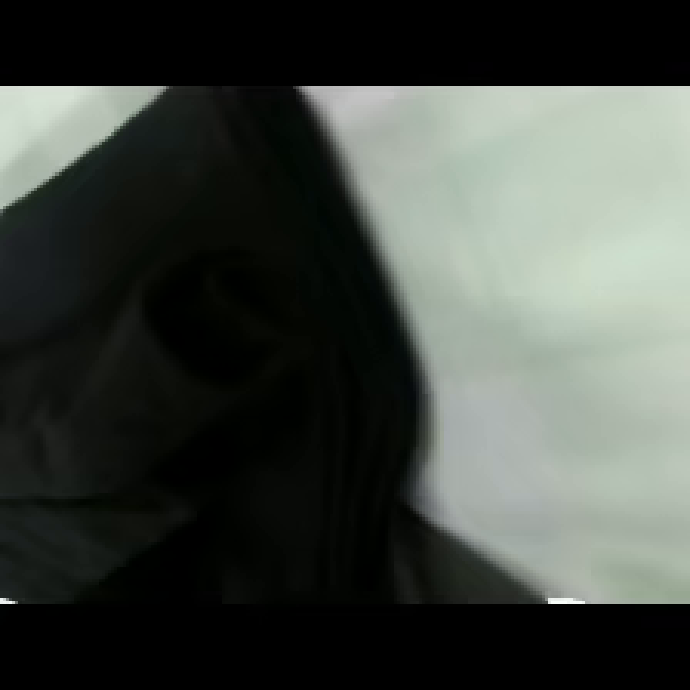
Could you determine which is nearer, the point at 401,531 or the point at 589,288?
the point at 589,288

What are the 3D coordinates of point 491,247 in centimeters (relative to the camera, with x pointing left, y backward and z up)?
(-3.4, -12.5, 2.4)

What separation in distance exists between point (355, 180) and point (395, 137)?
1.1 centimetres

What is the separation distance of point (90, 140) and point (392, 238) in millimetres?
88

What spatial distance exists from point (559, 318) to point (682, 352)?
20 mm

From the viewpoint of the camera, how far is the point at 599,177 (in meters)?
0.11

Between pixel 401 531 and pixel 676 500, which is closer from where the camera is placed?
pixel 676 500

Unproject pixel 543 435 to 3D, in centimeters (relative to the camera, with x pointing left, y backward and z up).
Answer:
(-4.7, -13.7, -1.0)

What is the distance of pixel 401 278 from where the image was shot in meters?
0.14

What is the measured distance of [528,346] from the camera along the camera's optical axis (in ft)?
0.43

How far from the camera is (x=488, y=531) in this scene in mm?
157

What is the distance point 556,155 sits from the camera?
11.1cm

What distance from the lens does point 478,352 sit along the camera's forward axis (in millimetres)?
137

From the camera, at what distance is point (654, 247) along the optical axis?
108 millimetres

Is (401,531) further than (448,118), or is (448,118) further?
(401,531)

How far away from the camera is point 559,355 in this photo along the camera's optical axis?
127 mm

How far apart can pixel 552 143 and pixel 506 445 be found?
0.06 m

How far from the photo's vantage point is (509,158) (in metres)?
0.12

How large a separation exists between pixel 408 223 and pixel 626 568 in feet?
0.26

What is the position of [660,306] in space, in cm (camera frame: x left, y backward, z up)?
(-5.7, -11.1, 1.2)

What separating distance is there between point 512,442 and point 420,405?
21 mm
